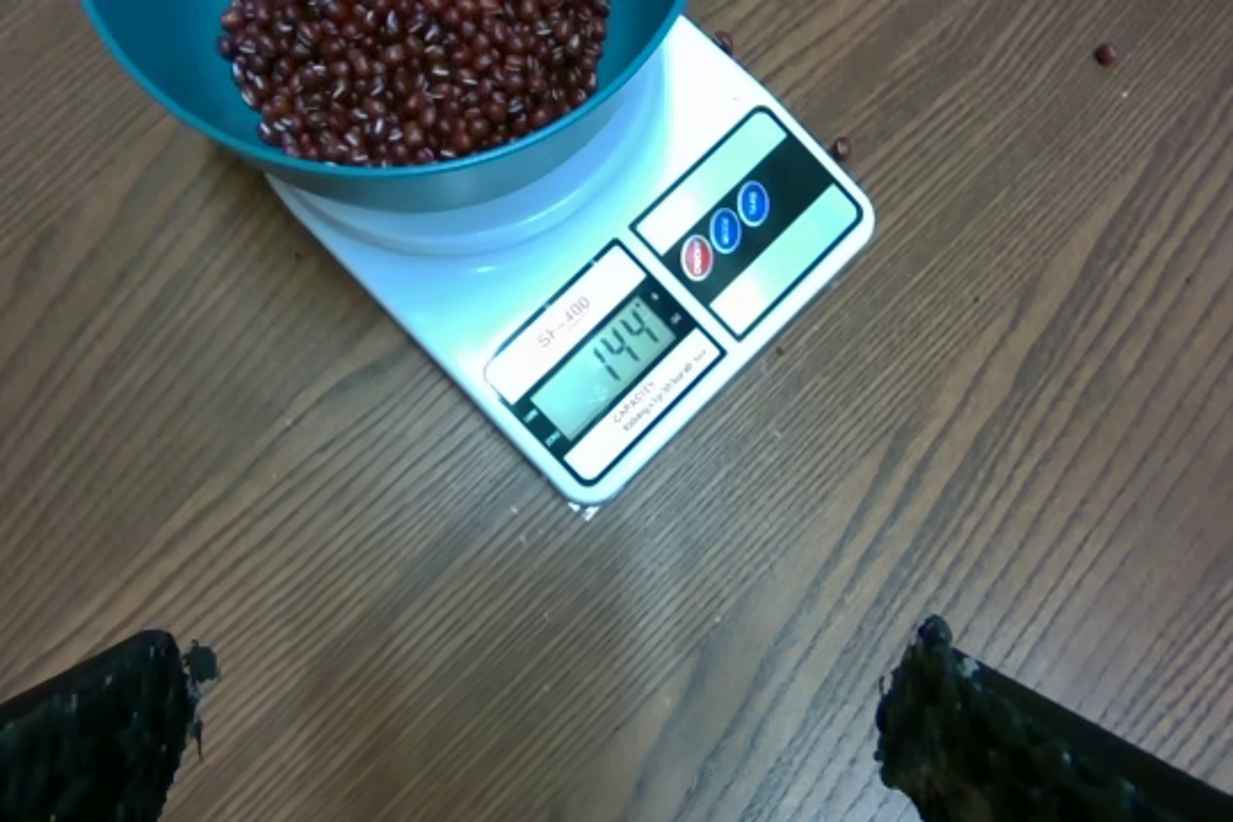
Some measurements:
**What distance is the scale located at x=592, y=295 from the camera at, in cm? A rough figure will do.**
25cm

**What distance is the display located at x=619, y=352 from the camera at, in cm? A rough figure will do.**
25cm

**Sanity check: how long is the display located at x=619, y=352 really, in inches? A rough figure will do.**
2in

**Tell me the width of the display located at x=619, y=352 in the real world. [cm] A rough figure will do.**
2cm

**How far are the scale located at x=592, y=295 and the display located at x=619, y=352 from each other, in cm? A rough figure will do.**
2cm

